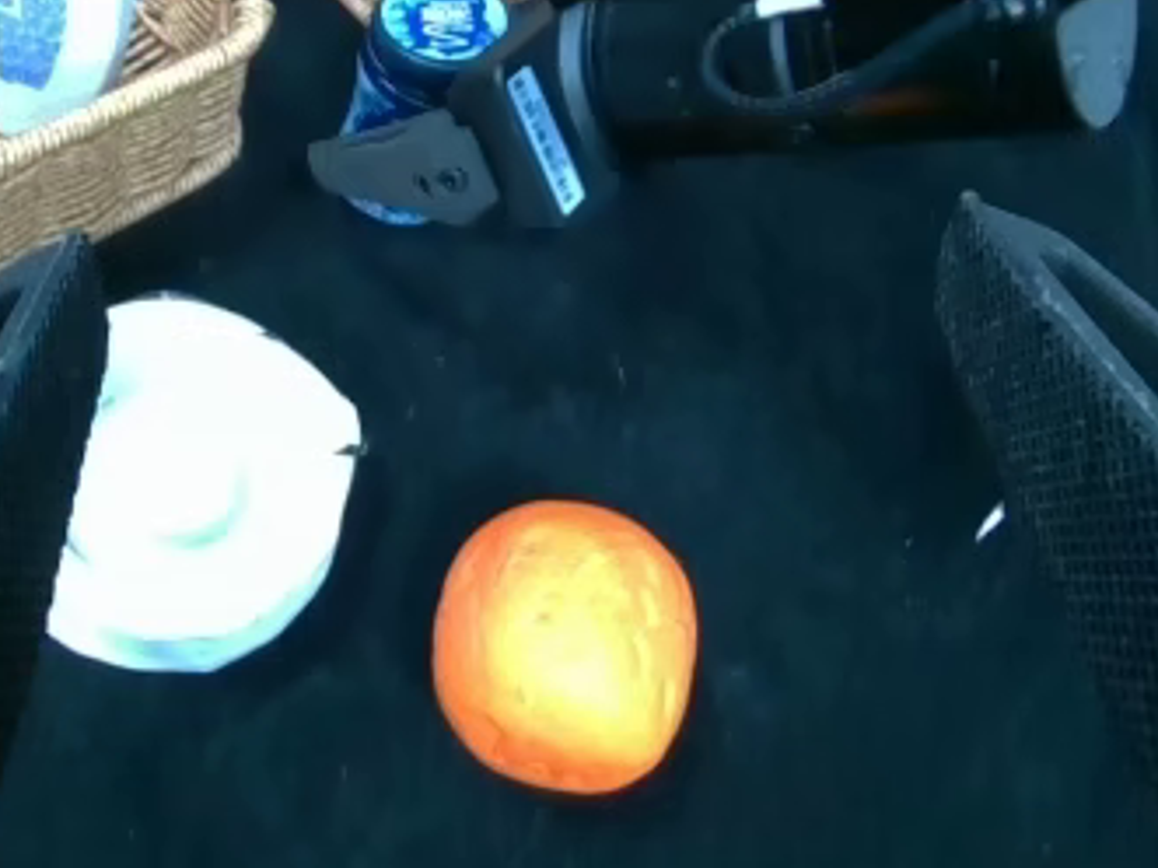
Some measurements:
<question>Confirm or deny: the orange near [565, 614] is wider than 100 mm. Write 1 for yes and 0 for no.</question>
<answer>0</answer>
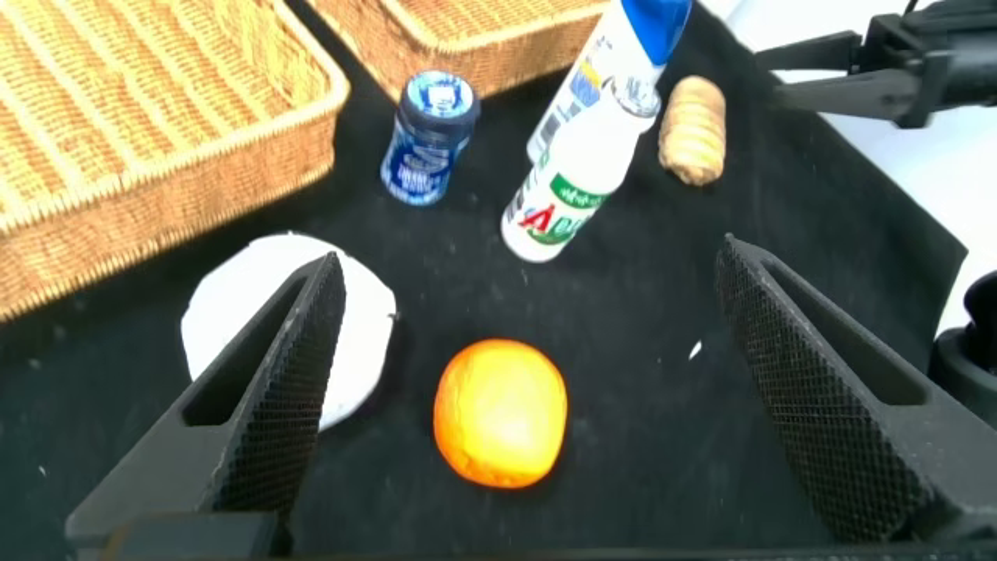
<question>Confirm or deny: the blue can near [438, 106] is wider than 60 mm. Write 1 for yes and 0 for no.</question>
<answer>0</answer>
